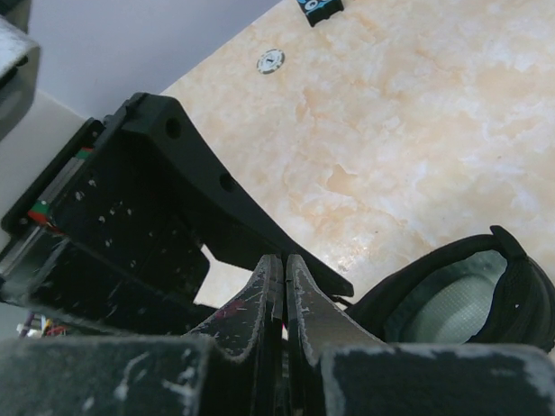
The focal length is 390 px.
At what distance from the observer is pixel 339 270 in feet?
1.161

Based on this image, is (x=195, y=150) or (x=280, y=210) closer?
(x=195, y=150)

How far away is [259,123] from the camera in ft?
1.579

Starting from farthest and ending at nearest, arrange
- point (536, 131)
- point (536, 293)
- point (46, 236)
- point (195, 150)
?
point (536, 131)
point (536, 293)
point (195, 150)
point (46, 236)

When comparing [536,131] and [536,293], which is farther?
[536,131]

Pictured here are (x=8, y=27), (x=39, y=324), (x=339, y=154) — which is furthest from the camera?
(x=39, y=324)

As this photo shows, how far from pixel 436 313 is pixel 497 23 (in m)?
0.316

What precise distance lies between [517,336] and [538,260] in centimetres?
10.3

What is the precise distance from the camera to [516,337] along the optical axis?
0.686ft

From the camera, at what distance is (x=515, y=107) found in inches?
13.44

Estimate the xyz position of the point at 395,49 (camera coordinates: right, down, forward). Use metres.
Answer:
(0.134, -0.180, 0.434)

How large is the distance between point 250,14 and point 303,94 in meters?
0.217

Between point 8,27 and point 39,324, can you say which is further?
point 39,324

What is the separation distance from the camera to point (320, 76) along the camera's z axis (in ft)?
1.536

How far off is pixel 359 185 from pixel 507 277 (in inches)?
7.87

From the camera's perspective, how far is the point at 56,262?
0.378 ft

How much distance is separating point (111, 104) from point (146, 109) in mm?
586

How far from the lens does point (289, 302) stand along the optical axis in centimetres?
9.7

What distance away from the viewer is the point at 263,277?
11.4cm

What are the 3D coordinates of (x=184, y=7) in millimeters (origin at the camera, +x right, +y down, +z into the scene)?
(-140, -301, 589)

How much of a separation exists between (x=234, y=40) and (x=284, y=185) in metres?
0.282

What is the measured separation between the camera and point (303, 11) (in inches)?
20.06

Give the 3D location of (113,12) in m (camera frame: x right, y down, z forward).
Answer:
(-0.232, -0.278, 0.560)
